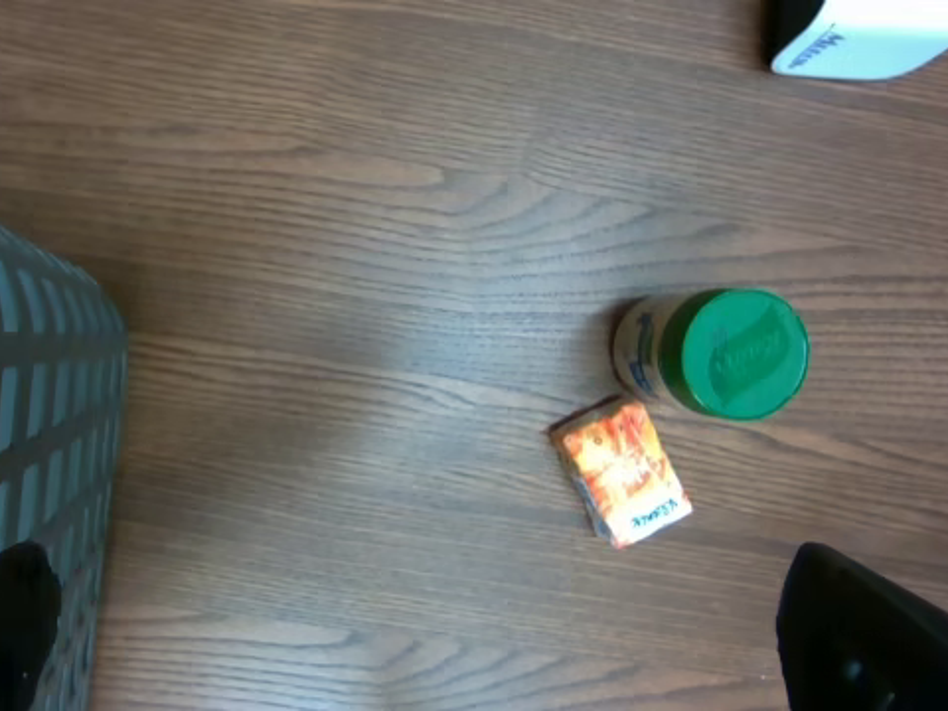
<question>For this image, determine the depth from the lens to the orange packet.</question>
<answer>Estimated at 36.5 cm.</answer>
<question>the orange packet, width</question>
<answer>Looks like 5.3 cm.</answer>
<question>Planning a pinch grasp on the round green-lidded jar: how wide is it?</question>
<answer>I'd estimate 5.9 cm.</answer>
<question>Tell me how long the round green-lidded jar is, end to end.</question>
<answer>Approximately 9.9 cm.</answer>
